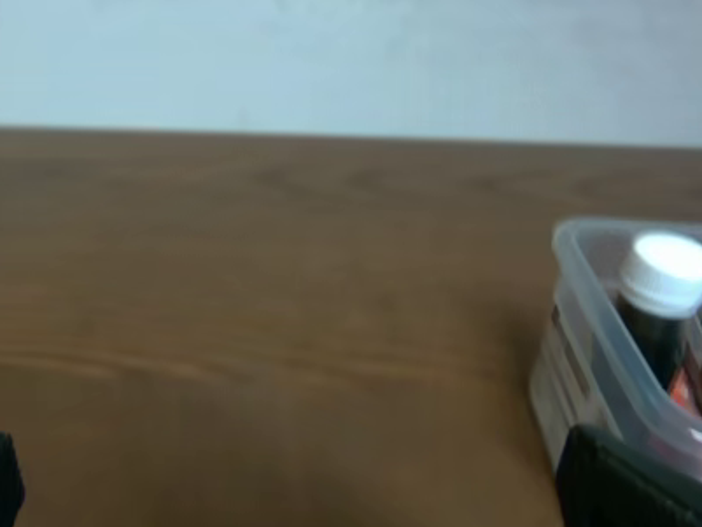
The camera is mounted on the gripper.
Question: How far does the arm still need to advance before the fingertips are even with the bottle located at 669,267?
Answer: 0.118m.

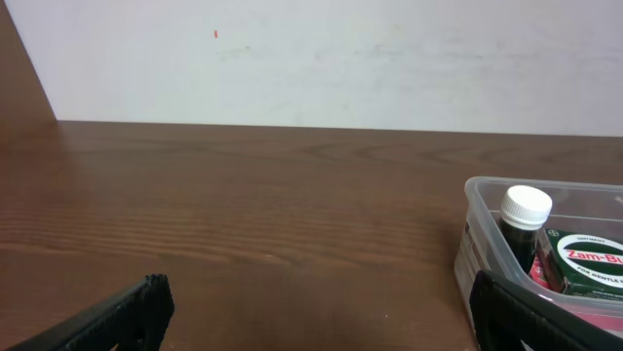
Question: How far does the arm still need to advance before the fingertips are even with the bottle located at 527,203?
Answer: 0.119m.

